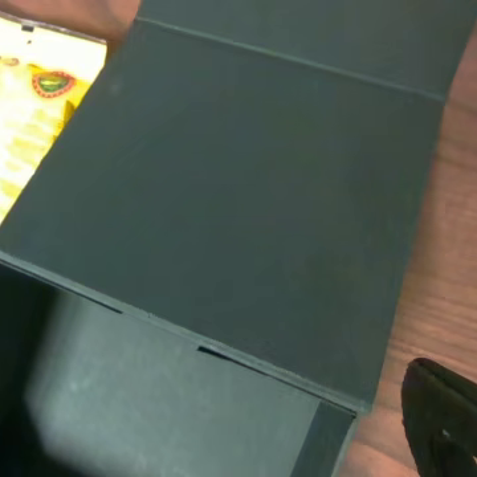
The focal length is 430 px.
**Question:** Robot, how far forward along the approach axis is the yellow foil snack packet near 27,65 from your fingertips?
**Answer:** 23.0 cm

**Question:** How far above or below the gripper's pointing line is the yellow foil snack packet near 27,65 in the wrist camera image?
**Answer:** 5.7 cm up

**Question:** lateral offset of the yellow foil snack packet near 27,65 from the gripper fingers?
**Answer:** 10.6 cm to the left

